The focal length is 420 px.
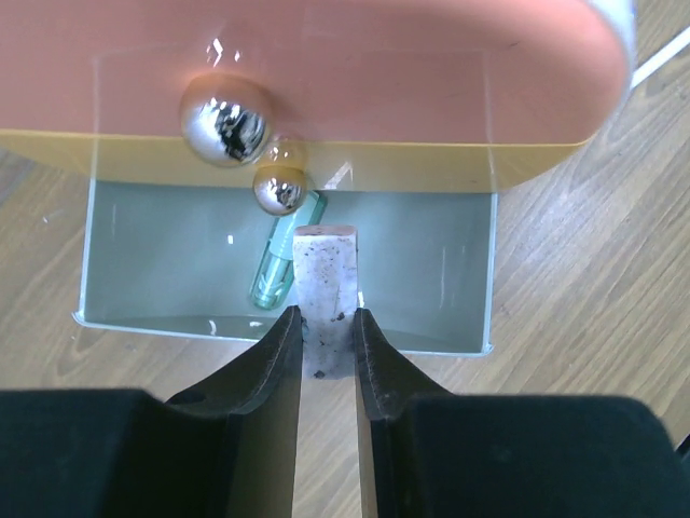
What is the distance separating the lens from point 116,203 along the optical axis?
0.775 ft

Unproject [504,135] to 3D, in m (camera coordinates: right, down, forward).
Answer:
(0.049, -0.041, 0.133)

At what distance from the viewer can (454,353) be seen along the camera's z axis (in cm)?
21.6

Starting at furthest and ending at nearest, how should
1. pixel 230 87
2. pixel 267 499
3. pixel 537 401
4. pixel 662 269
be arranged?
pixel 662 269 > pixel 230 87 > pixel 267 499 > pixel 537 401

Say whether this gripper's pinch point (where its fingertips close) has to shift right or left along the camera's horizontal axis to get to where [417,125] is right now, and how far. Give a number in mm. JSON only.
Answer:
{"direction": "right", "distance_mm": 28}

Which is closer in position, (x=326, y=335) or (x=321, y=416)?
(x=326, y=335)

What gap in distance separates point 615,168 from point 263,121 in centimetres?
30.1

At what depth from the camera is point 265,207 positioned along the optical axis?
0.178 m

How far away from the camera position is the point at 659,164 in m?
0.309

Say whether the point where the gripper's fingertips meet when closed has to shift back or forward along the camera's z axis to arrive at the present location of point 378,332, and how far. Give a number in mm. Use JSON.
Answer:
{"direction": "back", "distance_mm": 31}

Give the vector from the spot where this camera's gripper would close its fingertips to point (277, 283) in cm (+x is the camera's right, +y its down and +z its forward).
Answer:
(-4.3, -0.5, 14.7)

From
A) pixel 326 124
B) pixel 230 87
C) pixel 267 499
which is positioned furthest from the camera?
pixel 326 124

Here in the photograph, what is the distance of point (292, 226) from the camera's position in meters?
0.284

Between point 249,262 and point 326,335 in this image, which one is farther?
point 249,262

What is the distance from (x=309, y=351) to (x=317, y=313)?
14 mm

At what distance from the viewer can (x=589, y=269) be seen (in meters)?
0.310

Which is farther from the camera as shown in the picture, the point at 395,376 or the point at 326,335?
the point at 326,335

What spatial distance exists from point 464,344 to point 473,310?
19mm

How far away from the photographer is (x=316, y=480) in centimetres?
31.3

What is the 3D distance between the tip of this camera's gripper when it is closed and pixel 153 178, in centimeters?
12.1

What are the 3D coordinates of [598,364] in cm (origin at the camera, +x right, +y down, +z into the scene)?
(18.6, 7.4, 31.0)

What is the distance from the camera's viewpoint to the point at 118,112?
12.7cm

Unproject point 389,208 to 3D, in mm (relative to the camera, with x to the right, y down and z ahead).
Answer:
(31, -41, 311)

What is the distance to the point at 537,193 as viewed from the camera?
0.310 metres

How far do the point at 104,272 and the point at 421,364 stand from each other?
0.217 metres

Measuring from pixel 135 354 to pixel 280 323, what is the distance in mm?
238

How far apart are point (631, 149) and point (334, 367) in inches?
11.66
